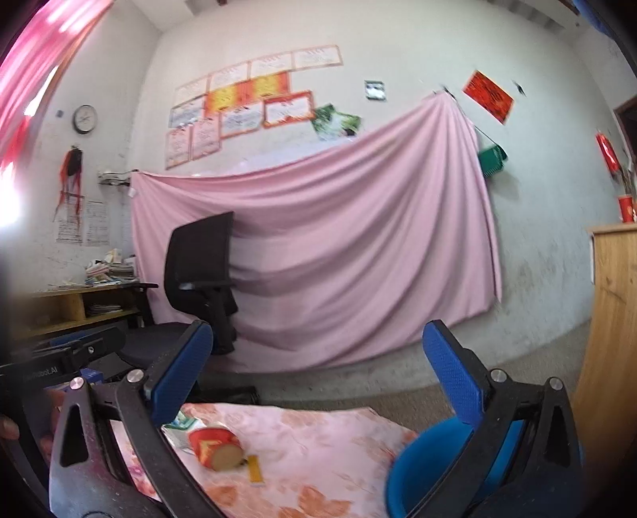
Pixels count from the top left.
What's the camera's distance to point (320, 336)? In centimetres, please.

approx. 104.5 cm

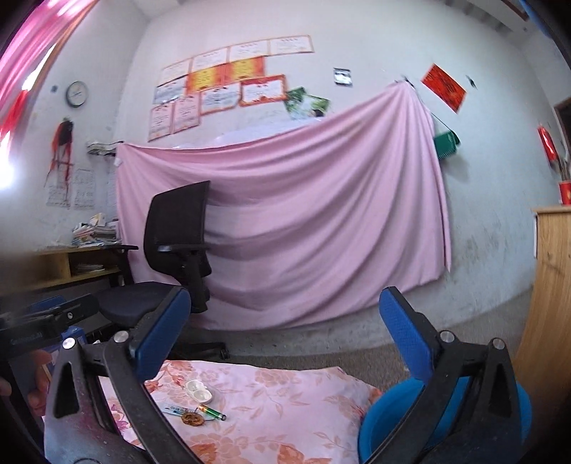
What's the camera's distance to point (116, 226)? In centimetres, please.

approx. 107.3 cm

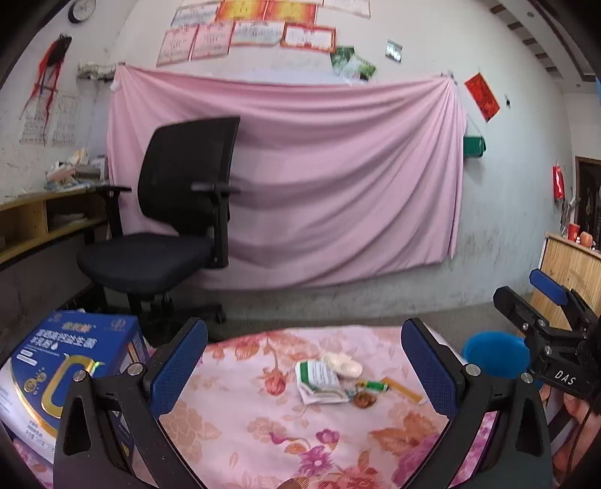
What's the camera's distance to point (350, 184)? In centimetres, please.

approx. 100.8 cm

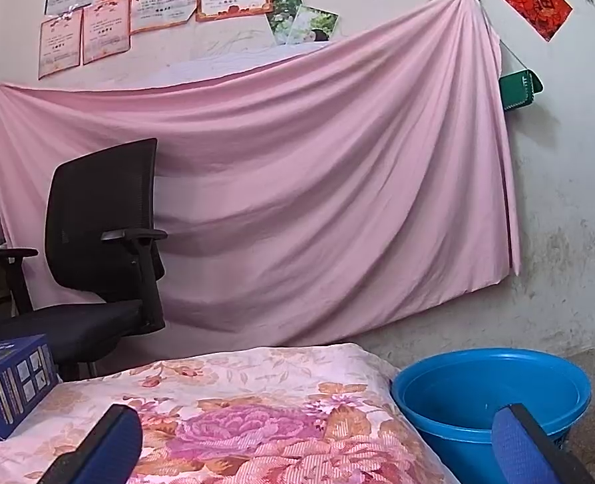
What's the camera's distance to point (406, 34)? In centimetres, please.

approx. 131.7 cm

